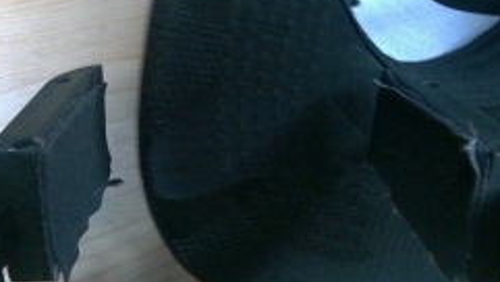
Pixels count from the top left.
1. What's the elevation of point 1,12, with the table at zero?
approximately 0.0 cm
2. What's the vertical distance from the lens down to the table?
approximately 14.4 cm
